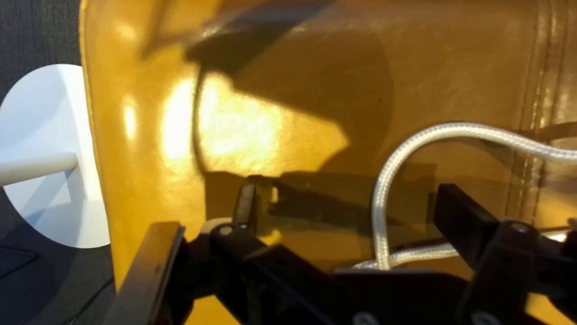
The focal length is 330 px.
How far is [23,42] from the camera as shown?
107.7 centimetres

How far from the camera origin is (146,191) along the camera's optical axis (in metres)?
0.187

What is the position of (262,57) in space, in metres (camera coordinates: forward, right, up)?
(0.166, -0.013, 0.053)

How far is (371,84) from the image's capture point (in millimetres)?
159

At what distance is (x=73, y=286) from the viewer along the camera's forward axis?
47.36 inches

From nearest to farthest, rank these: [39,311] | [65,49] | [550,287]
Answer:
[550,287]
[65,49]
[39,311]

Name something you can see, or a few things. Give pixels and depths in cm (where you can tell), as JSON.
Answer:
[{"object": "white braided cord", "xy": [380, 208]}, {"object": "tan leather chair seat", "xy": [451, 86], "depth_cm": 15.3}]

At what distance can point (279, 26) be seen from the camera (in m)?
0.163

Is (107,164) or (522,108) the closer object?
(522,108)

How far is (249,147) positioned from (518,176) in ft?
0.421

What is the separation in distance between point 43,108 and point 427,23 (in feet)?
4.236

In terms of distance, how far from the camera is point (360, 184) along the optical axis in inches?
6.57

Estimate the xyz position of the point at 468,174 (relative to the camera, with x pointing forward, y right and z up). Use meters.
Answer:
(0.156, 0.085, -0.005)

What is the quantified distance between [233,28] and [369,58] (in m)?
0.069

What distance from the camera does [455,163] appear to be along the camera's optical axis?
0.514ft

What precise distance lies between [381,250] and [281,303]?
90 millimetres

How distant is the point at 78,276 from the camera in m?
1.192

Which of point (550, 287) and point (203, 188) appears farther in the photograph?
point (203, 188)
